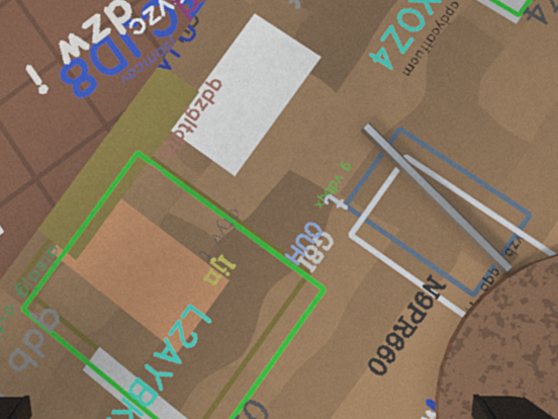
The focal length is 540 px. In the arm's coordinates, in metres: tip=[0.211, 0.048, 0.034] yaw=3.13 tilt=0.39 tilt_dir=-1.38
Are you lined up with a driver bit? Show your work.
Driver bit: pixel (437, 198)
Going straight down, the gripper lands at: (267, 340)
Gap right in the picture ≈ 0.053 m
Gap up in the picture ≈ 0.043 m
Picture right, in the arm's axes = (cos(yaw), sin(yaw)) = (cos(3.13), sin(3.13)) = (-1.000, 0.012)
Picture up, in the arm's axes = (-sin(yaw), cos(yaw)) = (-0.012, -1.000)
Move = gap right × picture right + gap up × picture up = 0.053 × (-1.000, 0.012) + 0.043 × (-0.012, -1.000) = (-0.054, -0.042) m
Goal = tip + move = (0.211, 0.048) + (-0.054, -0.042) = (0.157, 0.006) m
Distance to move = √((-0.054)² + (-0.042)²) = 0.068 m
Lined up (within 0.02 m)? 0.068 ≥ 0.02, so no
